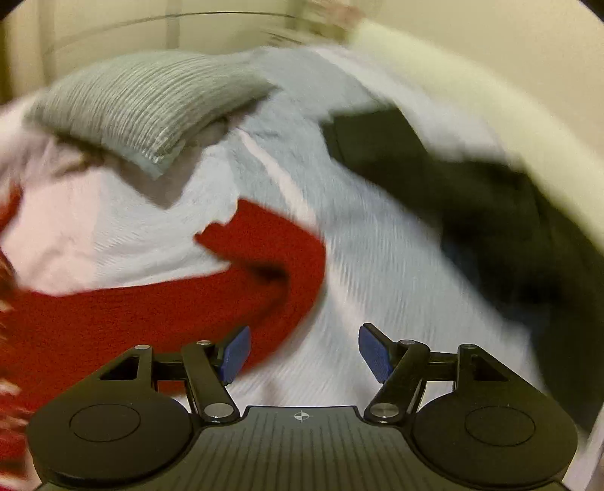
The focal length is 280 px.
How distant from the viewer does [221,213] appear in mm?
323

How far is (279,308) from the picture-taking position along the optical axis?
0.248 meters

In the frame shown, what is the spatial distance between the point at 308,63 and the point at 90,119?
562 mm

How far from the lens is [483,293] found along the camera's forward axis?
0.291 meters

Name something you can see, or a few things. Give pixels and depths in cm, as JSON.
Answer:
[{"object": "grey pillow", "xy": [151, 102], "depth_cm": 28.4}, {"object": "dark cloth", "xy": [472, 189], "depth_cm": 29.6}]

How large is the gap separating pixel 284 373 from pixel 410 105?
0.500 meters

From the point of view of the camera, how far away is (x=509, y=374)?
2.44 inches

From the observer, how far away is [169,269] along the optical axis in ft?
0.876

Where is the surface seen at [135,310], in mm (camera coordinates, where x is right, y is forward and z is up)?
(-154, 229, -44)

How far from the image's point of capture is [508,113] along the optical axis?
0.491 metres

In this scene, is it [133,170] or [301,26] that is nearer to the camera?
[133,170]

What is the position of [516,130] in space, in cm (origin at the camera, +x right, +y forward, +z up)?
(52.0, 48.0, 32.0)

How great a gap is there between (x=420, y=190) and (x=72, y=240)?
1.480ft

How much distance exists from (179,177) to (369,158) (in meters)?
0.262

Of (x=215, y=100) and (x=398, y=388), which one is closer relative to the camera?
(x=398, y=388)

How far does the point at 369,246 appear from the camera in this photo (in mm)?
308

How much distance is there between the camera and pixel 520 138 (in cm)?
47.2

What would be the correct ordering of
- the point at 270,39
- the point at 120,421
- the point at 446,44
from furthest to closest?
the point at 270,39 → the point at 446,44 → the point at 120,421
